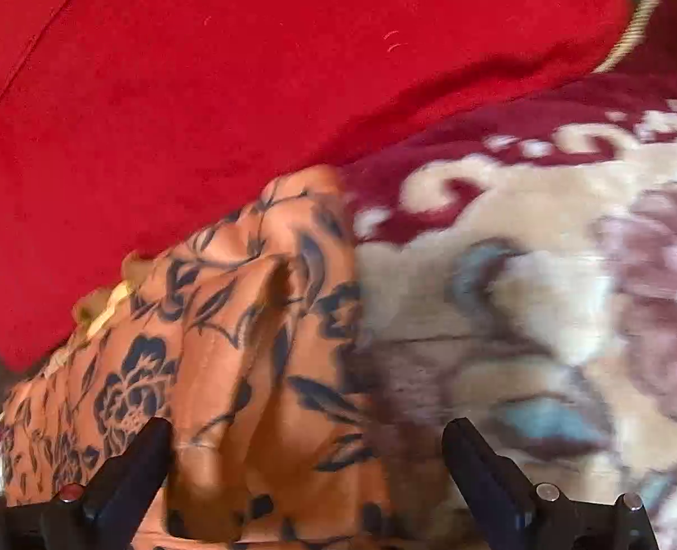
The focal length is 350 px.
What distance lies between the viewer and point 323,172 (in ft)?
0.59

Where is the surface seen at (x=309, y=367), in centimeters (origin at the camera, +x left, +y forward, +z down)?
(1.0, 12.0, 3.3)

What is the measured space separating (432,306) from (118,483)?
0.457ft

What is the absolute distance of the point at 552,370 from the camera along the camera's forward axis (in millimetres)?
115

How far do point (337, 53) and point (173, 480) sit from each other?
0.26m

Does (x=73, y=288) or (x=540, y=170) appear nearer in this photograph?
(x=540, y=170)

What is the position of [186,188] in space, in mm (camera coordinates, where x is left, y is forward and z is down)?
(120, 251, -72)

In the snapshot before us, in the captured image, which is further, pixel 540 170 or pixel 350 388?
pixel 540 170

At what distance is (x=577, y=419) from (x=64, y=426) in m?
0.31

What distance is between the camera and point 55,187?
259 mm

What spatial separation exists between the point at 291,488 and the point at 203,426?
36mm

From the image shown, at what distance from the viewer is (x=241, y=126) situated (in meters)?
0.23

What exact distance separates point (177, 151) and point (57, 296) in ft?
0.79

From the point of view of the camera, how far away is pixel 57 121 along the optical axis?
9.21 inches

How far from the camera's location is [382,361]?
0.15m

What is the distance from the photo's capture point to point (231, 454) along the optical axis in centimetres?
9.6

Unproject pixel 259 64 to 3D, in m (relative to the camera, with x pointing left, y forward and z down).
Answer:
(0.053, 0.214, -0.157)

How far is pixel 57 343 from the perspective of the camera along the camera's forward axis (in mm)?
325

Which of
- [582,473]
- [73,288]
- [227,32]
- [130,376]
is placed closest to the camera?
[582,473]

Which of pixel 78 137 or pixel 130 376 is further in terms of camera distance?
pixel 78 137

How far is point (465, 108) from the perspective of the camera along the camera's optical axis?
212 mm

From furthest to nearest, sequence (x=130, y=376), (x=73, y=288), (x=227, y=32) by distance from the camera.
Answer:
1. (x=73, y=288)
2. (x=227, y=32)
3. (x=130, y=376)

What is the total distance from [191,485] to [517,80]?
11.76 inches
